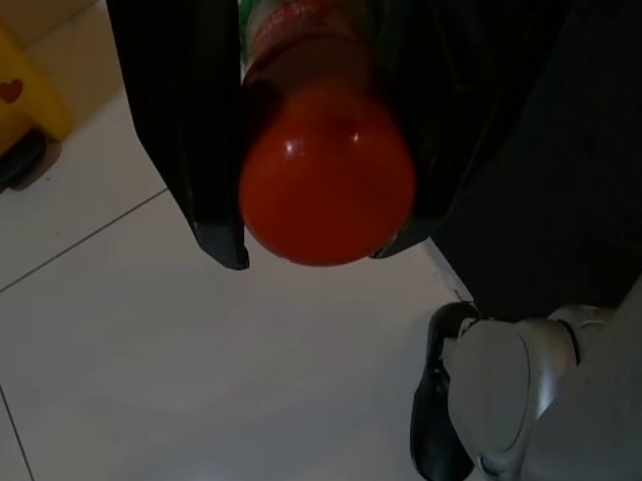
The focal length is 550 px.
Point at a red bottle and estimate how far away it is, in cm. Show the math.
Pixel: (328, 167)
Opposite edges: (246, 132), (399, 132)
Size in the image = 399 - 246 = 153 px
True size ≈ 2.0 cm
Distance = focal length · true size / size in the image = 550 · 2.0 / 153 = 7.2 cm
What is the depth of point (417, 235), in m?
0.087
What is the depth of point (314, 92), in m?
0.070
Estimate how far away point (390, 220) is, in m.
0.072
